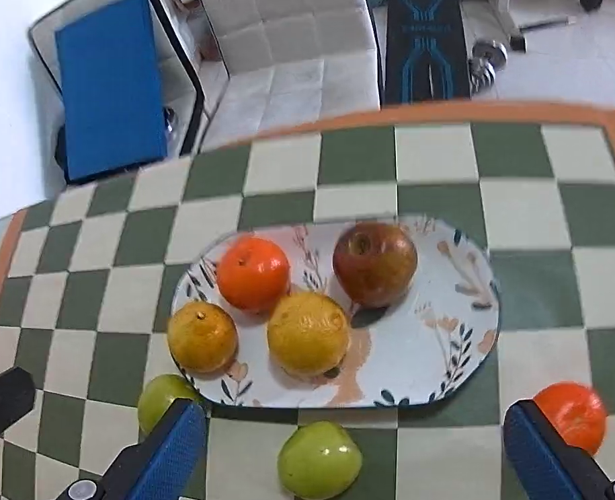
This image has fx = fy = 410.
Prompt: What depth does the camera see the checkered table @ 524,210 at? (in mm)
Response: Approx. 340mm.

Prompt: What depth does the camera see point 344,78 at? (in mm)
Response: Approx. 922mm.

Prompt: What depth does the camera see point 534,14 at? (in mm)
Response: Approx. 1539mm.

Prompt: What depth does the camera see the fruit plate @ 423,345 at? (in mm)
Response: Approx. 302mm.

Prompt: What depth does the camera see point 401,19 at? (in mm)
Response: Approx. 1378mm.

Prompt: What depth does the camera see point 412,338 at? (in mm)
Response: Approx. 308mm.

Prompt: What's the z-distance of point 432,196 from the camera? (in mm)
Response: Approx. 371mm.

